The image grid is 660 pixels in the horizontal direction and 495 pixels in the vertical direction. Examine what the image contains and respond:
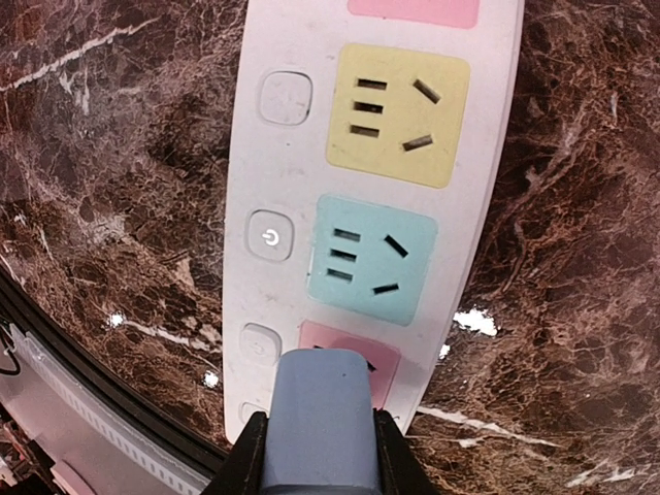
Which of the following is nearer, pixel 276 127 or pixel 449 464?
pixel 276 127

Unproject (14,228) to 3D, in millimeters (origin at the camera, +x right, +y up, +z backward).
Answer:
(-274, 18, -234)

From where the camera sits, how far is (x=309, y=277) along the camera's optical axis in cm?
10.8

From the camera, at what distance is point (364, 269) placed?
0.329 ft

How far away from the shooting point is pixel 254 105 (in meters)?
0.097

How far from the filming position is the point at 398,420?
0.113 metres

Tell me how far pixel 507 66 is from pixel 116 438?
39.3cm

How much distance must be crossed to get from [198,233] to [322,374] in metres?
0.096

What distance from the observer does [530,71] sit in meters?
0.091

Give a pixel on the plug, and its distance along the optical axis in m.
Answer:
[315,413], 0.077 m

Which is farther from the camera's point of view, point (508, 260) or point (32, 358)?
point (32, 358)

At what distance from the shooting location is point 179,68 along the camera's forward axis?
0.133 metres

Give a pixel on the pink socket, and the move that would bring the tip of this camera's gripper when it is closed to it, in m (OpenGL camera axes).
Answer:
(384, 363), offset (0.020, 0.015, -0.014)

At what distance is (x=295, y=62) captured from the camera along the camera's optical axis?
88 mm

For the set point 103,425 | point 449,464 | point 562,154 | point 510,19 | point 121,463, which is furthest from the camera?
point 121,463

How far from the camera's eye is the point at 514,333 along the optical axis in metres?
0.120

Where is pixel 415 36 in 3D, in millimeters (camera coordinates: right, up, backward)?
(24, 53, -76)

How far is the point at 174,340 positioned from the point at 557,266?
19.2 centimetres

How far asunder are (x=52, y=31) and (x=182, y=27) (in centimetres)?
12.7
